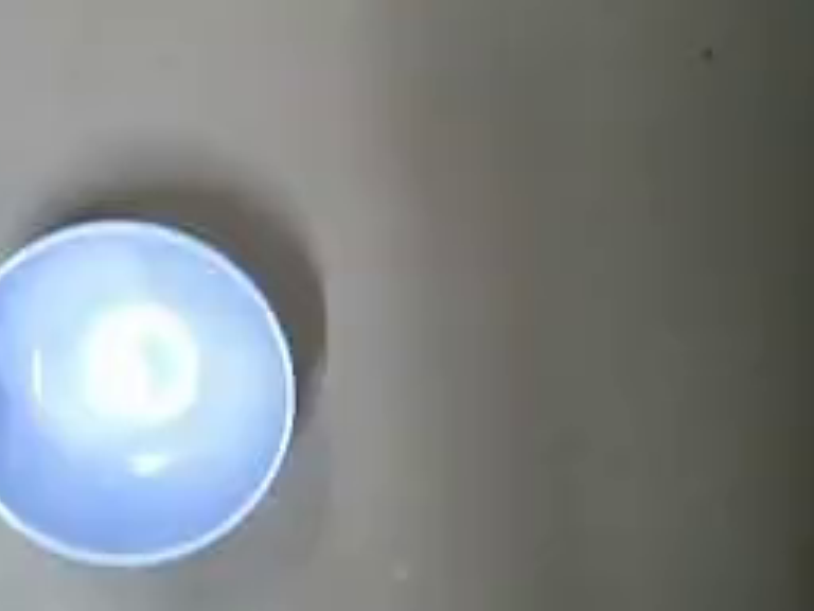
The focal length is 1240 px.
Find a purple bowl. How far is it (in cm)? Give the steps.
Position in the image: (122, 389)
Opposite edges: (122, 221), (122, 564)
Size in pixels = 564 − 221 = 343 px
True size ≈ 13.8 cm
Depth = focal length × true size ÷ size in pixels = 1240 × 13.8 ÷ 343 = 49.9 cm
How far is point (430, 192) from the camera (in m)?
0.516
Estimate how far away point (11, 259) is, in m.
0.477
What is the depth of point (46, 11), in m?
0.508
